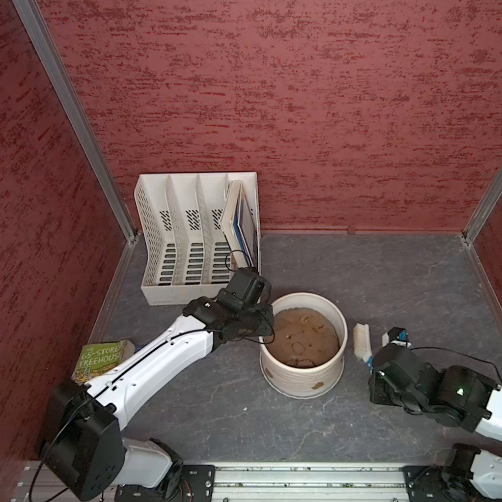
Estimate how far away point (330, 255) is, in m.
1.176
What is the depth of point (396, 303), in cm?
105.7
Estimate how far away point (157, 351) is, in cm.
50.0
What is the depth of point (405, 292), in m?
1.088
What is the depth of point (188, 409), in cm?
85.9
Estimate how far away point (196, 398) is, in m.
0.876
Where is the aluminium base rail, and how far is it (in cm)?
(237, 487), 76.6 cm
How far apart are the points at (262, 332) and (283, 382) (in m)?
0.151
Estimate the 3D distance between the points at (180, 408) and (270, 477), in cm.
26.4
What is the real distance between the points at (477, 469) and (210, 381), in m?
0.603
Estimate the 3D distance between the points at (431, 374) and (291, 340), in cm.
35.2
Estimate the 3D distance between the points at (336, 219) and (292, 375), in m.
0.645
